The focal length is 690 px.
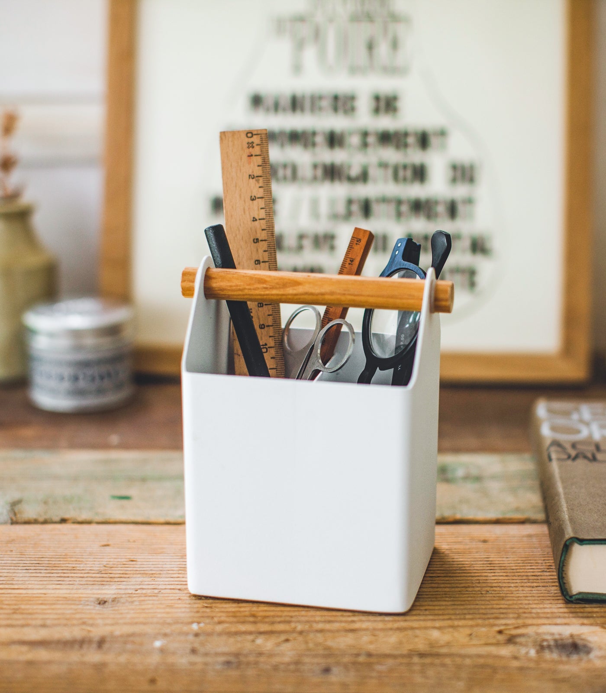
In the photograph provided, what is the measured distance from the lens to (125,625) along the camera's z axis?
0.38m

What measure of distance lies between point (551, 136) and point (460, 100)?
11 cm

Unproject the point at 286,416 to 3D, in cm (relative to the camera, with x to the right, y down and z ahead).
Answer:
(-1, 4, 37)

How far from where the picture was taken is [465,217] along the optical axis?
804mm

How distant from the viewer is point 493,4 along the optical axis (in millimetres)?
788

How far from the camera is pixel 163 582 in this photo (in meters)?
0.42

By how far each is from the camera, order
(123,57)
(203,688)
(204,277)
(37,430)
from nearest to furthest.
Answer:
(203,688), (204,277), (37,430), (123,57)

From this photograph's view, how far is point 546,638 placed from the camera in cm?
37

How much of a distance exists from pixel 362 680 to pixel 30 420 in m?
0.49

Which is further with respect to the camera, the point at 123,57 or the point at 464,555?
the point at 123,57

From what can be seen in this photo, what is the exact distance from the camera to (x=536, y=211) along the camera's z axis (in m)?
0.80

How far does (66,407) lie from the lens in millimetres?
728

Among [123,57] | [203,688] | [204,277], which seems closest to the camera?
[203,688]

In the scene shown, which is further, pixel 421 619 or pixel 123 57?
pixel 123 57

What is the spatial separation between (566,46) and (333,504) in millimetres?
654

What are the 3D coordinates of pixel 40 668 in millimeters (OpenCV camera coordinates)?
(-130, 160, 345)

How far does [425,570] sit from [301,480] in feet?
0.39

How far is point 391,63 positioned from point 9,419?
22.7 inches

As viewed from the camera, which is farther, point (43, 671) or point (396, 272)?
point (396, 272)

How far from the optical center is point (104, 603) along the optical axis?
0.40 metres

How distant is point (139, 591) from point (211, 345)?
0.50ft

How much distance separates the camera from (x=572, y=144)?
785 mm

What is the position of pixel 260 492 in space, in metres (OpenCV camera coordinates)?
(-0.02, 0.08, 0.38)
